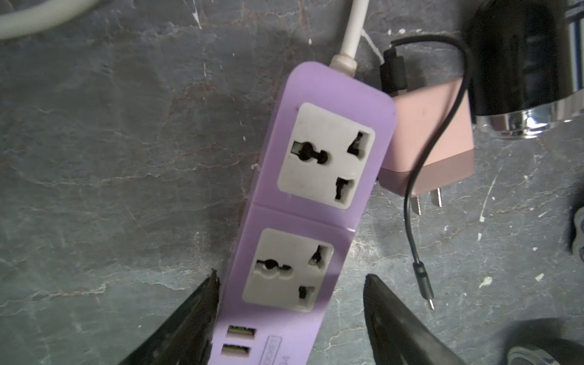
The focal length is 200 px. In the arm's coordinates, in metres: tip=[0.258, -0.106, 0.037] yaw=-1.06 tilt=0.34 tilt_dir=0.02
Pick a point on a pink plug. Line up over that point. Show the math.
Pink plug: pixel (414, 131)
Going straight down, the gripper lands at: (291, 289)
Offset right in the picture ≈ 0.057 m
Offset up in the picture ≈ 0.068 m
Picture right, in the arm's axes = (cos(yaw), sin(yaw)) = (cos(-1.06), sin(-1.06)) = (0.489, -0.872)
Picture up, in the arm's axes = (-sin(yaw), cos(yaw)) = (0.872, 0.489)
Move = offset right × picture right + offset up × picture up = 0.057 × (0.489, -0.872) + 0.068 × (0.872, 0.489) = (0.087, -0.016) m
Target = tip + move = (0.258, -0.106) + (0.087, -0.016) = (0.345, -0.122) m
Distance to move = √(0.087² + (-0.016)²) = 0.088 m
Lined up to begin with (within 0.02 m)? 0.088 ≥ 0.02, so no
